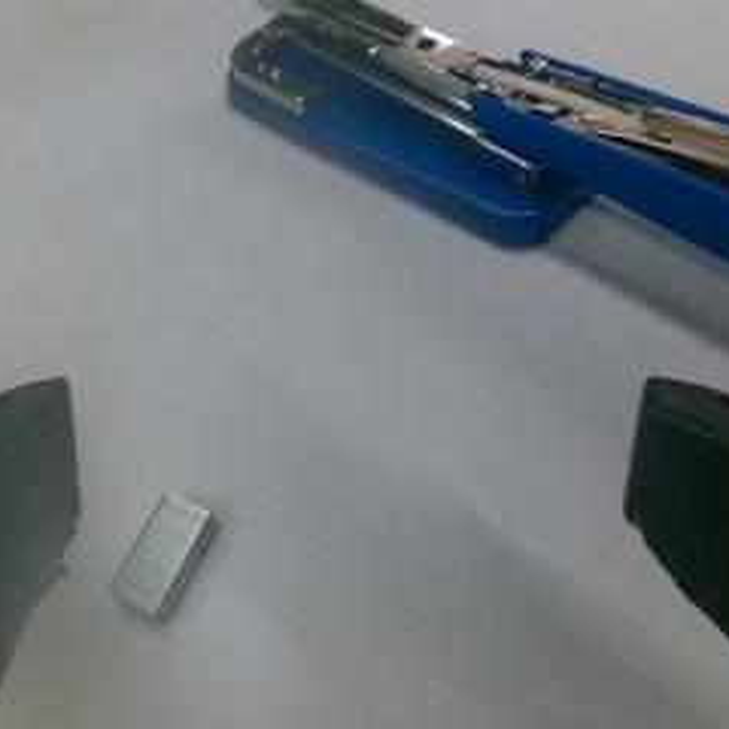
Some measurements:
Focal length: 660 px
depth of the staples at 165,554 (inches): 5.6
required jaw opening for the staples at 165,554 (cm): 1.4
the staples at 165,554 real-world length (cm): 2.5
